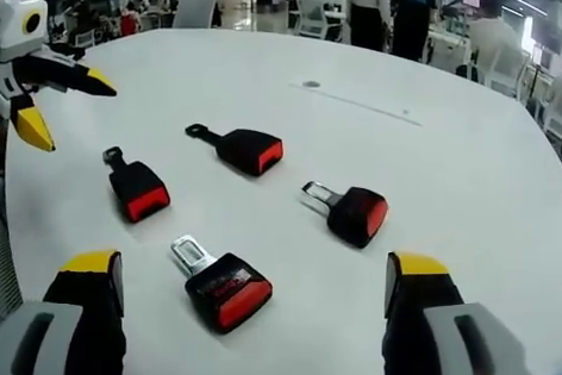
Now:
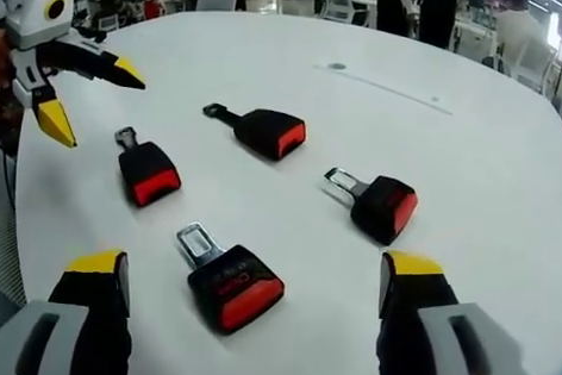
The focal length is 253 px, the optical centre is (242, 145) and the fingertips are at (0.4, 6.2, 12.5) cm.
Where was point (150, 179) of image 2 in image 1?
[142, 196]
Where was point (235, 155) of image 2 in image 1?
[217, 172]
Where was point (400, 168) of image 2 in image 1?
[373, 179]
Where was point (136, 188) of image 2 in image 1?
[129, 205]
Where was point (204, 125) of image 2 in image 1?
[187, 145]
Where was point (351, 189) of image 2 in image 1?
[327, 200]
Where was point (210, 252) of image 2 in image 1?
[203, 261]
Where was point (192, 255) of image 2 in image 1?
[186, 264]
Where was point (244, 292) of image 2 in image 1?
[238, 294]
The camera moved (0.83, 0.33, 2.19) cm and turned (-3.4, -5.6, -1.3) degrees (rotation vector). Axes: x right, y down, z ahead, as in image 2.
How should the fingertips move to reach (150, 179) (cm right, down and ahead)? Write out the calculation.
In image 1: (142, 196)
Lens distortion: too large to triangulate
Depth ≈ 21.9 cm
Right of the camera ≈ -8.5 cm
Down from the camera ≈ 3.1 cm
From the fingertips = (right, down, depth) - fingertips = (-8.5, 3.1, 21.9) - (0.4, 6.2, 12.5) = (-8.9, -3.1, 9.4) cm
Between the fingers? no
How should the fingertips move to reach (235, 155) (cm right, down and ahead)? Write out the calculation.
In image 1: (217, 172)
Lens distortion: small
Corrected for the turn = (217, 172) rotated by (3.4, 5.6, 1.3) degrees = (241, 156)
Parallax in x = 241 - 235 = 6 px, too small to triangulate
Depth ≈ 28.1 cm
Right of the camera = (x - centre x) · depth / focal length = (235 - 242) · 28.1 / 253 = -0.8 cm
Down from the camera = (y - centre y) · depth / focal length = (155 - 145) · 28.1 / 253 = 1.1 cm
From the fingertips = (right, down, depth) - fingertips = (-0.8, 1.1, 28.1) - (0.4, 6.2, 12.5) = (-1.2, -5.1, 15.6) cm
Between the fingers? no
